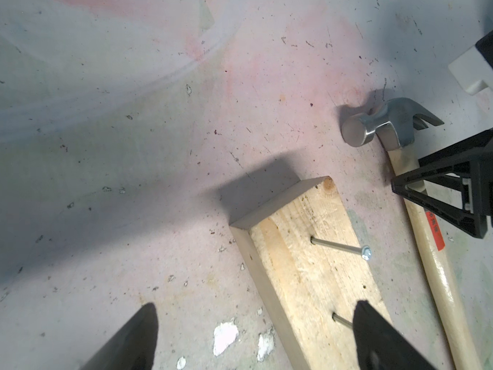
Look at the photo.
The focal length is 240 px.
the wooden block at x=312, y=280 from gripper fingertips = 0.09 m
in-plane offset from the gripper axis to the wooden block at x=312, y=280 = right: 0.04 m and down: 0.05 m
